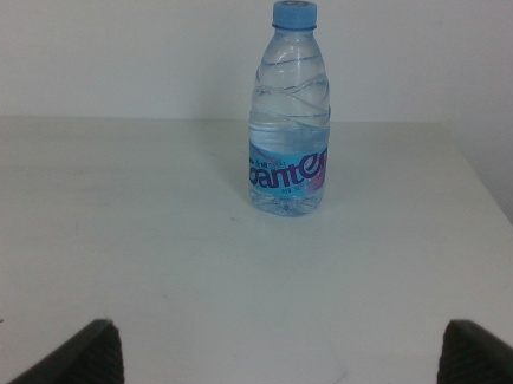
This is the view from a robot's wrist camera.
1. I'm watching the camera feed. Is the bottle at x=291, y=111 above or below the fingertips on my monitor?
Above.
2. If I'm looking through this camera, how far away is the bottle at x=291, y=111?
40.8 centimetres.
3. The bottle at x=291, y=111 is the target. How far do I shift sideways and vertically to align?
Right by 1.9 centimetres, up by 0.2 centimetres.
